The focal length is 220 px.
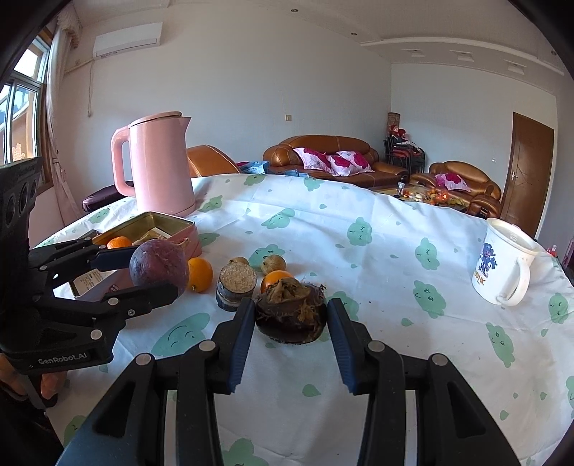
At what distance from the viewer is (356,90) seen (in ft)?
9.733

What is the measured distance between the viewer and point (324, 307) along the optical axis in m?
0.115

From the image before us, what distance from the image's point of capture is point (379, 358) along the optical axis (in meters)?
0.068

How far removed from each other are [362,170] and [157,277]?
9.837 ft

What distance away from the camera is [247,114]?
2312mm

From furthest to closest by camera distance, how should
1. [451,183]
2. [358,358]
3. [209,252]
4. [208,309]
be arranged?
[451,183]
[209,252]
[208,309]
[358,358]

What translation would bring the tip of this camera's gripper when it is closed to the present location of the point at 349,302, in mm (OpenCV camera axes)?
(62, 22, 93)

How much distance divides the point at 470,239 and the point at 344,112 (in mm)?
3571

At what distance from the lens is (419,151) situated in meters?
3.236

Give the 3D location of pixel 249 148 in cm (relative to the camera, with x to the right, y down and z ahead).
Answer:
(-50.5, -122.5, 252.4)

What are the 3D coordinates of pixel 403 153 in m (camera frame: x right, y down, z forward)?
(1.980, -1.625, 3.240)

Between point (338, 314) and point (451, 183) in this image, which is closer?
point (338, 314)

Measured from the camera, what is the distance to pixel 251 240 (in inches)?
13.33

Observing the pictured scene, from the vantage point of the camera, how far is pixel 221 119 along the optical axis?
217.2 centimetres

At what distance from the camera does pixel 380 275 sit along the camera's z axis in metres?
0.261

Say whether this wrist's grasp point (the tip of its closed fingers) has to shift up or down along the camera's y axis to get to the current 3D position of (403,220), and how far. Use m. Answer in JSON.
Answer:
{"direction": "up", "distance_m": 0.081}

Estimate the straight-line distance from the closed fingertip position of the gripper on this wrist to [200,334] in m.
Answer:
0.108

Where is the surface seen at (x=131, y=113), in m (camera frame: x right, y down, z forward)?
(-1.666, -1.399, 1.540)

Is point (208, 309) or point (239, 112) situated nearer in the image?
point (208, 309)

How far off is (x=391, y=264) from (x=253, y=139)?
267.3 cm

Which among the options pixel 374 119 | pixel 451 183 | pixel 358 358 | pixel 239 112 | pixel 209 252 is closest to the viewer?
pixel 358 358

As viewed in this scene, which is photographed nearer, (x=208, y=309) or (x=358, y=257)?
(x=208, y=309)

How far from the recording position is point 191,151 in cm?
132.9

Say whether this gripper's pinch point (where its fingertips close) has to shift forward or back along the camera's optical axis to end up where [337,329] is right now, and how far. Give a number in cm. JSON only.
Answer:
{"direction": "back", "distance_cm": 3.5}

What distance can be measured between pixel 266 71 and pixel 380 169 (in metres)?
2.180

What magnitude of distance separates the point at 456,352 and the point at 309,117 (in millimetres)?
3279

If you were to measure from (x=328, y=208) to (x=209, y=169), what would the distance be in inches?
43.87
